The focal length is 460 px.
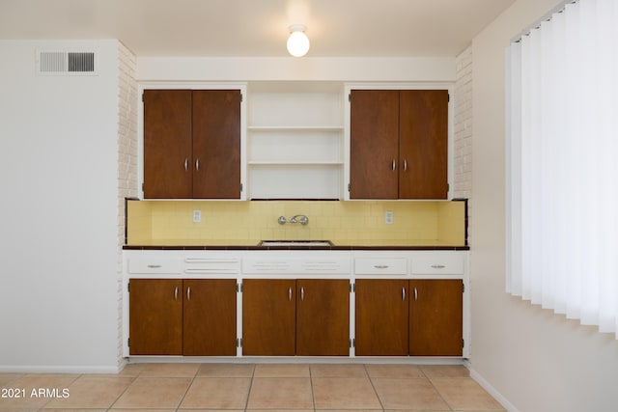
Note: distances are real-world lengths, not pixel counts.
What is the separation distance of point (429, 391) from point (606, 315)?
5.11 feet

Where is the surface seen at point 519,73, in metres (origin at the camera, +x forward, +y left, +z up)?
(2.73, -1.26, 0.79)

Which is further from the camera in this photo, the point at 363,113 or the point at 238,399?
the point at 363,113

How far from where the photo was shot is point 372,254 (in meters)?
3.66

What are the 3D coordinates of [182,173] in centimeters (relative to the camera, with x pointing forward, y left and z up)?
(394, 109, 28)

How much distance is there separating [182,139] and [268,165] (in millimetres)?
831

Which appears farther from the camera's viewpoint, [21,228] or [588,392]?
[21,228]

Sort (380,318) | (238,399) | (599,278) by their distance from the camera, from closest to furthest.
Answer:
1. (599,278)
2. (238,399)
3. (380,318)

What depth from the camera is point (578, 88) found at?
2164 mm

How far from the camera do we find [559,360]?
7.78 feet

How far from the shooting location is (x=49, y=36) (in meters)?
3.45

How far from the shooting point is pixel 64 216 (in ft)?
11.5

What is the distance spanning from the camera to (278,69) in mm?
3912

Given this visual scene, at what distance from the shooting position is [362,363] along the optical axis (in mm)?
3709

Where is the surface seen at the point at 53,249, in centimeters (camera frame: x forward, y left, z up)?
(351, 196, -33)

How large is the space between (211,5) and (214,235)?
2.16 m

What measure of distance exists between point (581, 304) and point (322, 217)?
2576 millimetres

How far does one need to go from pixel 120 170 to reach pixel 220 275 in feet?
3.73

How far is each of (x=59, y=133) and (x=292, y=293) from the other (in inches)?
86.1

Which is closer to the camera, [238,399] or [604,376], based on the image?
[604,376]

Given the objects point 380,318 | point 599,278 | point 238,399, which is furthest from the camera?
point 380,318

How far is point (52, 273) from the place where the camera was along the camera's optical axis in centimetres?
350

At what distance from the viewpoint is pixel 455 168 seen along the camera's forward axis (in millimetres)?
3889
